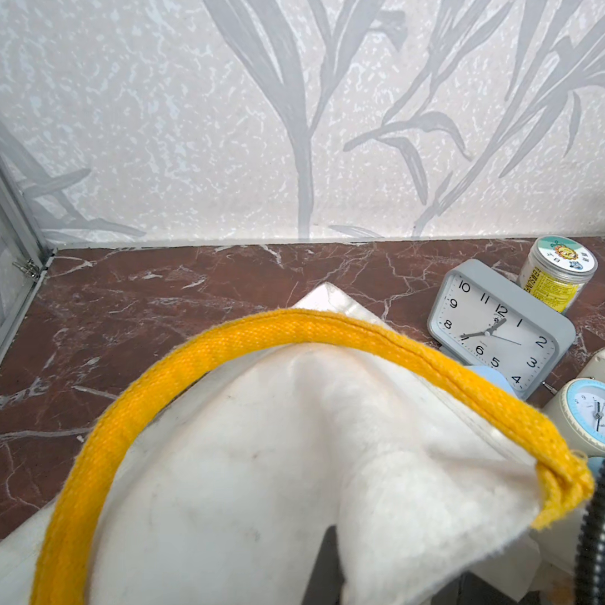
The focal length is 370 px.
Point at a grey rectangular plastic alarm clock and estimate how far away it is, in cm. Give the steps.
Location: (492, 325)
Opposite edges: (439, 291), (554, 366)
Size in pixels = √((554 − 439)² + (366 − 291)²) = 137 px
True size ≈ 14.9 cm
Depth = focal length × true size ÷ size in pixels = 370 × 14.9 ÷ 137 = 40.2 cm
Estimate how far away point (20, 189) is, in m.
0.49
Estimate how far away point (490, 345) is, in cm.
44.8
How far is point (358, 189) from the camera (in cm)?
60.1
